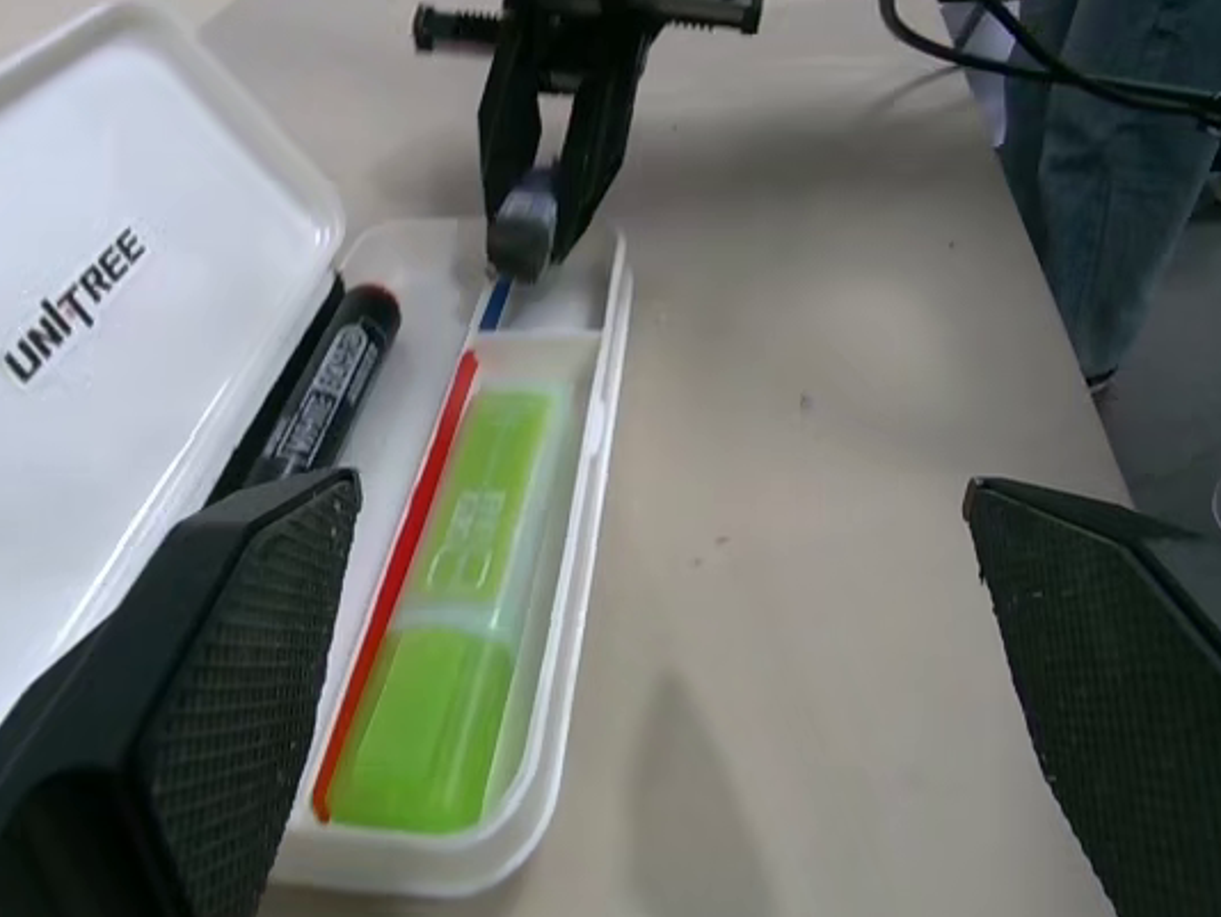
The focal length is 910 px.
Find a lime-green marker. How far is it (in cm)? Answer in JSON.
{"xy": [415, 767], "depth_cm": 15.5}
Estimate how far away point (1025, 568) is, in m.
0.09
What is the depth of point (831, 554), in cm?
19.5
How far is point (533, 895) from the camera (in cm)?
15.0
